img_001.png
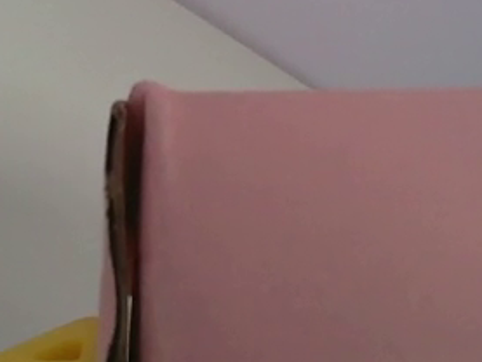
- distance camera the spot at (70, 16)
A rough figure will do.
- 47 cm
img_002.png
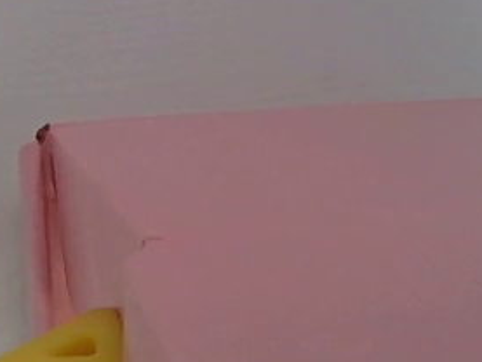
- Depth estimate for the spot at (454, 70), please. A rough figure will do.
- 25 cm
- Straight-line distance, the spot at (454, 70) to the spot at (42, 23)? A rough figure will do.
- 15 cm
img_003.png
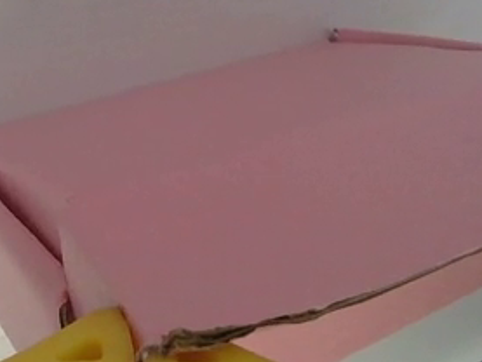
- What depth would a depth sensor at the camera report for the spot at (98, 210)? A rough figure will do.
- 11 cm
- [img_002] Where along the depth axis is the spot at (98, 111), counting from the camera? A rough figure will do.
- 20 cm
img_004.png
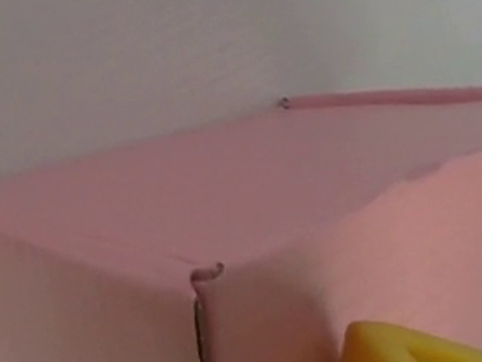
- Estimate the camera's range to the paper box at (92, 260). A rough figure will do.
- 10 cm
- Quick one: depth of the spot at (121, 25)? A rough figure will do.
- 20 cm
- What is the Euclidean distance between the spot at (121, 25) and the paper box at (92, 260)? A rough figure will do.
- 13 cm
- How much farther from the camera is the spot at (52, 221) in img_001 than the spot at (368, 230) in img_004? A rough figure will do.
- 24 cm
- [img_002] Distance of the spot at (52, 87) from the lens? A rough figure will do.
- 20 cm
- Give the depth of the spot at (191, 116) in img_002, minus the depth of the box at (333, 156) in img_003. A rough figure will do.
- 9 cm
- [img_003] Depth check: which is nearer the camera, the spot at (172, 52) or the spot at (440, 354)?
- the spot at (172, 52)
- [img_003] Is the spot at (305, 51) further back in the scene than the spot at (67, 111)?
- yes
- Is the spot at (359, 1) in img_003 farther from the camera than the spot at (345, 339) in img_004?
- yes
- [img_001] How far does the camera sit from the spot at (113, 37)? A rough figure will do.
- 50 cm
